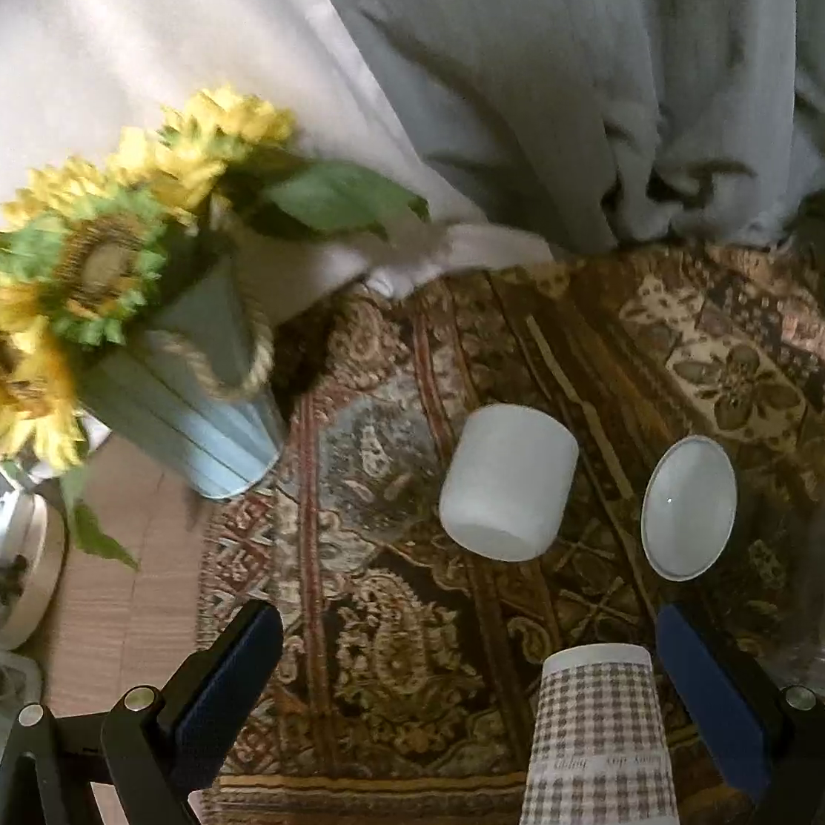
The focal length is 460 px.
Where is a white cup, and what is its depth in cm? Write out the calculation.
Pixel: (509, 476)
Edge pixels: (450, 463), (565, 501)
Size in the image = sqrt((565 - 450)^2 + (501 - 463)^2) = 121 px
True size: about 6.4 cm
Distance = focal length * true size / size in the image = 460 * 6.4 / 121 = 24.3 cm
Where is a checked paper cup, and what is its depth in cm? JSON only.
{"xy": [600, 800], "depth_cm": 12.6}
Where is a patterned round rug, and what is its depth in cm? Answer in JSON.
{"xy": [365, 797], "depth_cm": 18.7}
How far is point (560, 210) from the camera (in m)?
0.337
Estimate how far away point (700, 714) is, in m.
0.079
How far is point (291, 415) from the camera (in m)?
0.361
